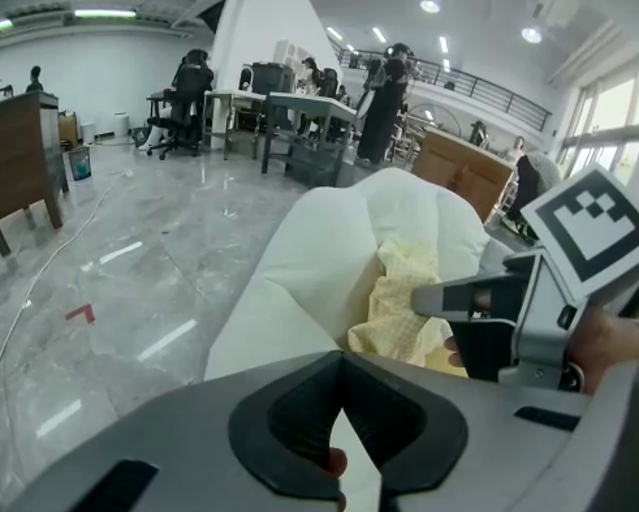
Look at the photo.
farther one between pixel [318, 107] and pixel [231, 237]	Pixel [318, 107]
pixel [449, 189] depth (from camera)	1.0 m
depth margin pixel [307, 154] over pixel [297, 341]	1.6 m
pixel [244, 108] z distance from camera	2.0 m
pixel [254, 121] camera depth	2.2 m
